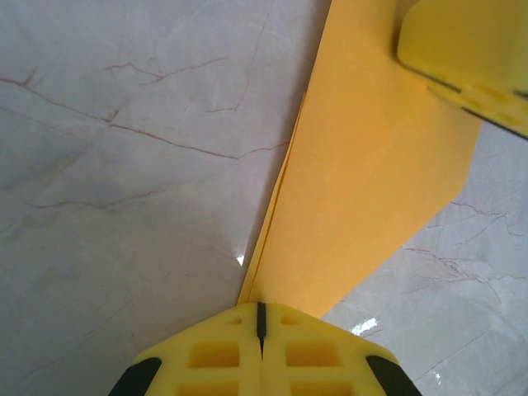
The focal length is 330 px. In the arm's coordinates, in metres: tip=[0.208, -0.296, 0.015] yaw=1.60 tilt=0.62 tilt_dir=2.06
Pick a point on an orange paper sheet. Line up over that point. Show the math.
Orange paper sheet: pixel (378, 157)
Going straight down, the gripper lands at: (257, 317)
Error right in the image ≈ 0.046 m
Error up in the image ≈ 0.045 m
Image right, in the arm's axes = (cos(yaw), sin(yaw)) = (cos(1.60), sin(1.60)) = (-0.029, 1.000)
Image up, in the arm's axes = (-sin(yaw), cos(yaw)) = (-1.000, -0.029)
Move = error right × image right + error up × image up = 0.046 × (-0.029, 1.000) + 0.045 × (-1.000, -0.029) = (-0.046, 0.045) m
Goal = tip + move = (0.208, -0.296) + (-0.046, 0.045) = (0.162, -0.251) m
Distance to move = √((-0.046)² + 0.045²) = 0.064 m
Lined up before the move (within 0.02 m)? 0.064 ≥ 0.02, so no
